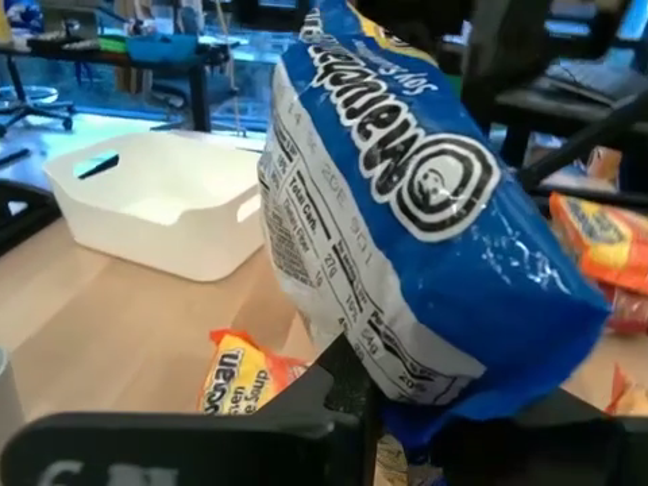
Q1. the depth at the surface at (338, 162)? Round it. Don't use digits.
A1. Eight centimetres.

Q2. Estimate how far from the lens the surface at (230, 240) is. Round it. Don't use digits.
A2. Forty centimetres.

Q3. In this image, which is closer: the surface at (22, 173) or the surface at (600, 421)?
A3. The surface at (600, 421).

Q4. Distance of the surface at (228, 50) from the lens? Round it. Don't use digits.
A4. Two hundred seven centimetres.

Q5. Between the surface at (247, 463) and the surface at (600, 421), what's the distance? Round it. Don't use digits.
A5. Three centimetres.

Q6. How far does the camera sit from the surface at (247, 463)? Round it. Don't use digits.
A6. Four centimetres.

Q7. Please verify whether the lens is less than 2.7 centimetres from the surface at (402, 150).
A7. No.

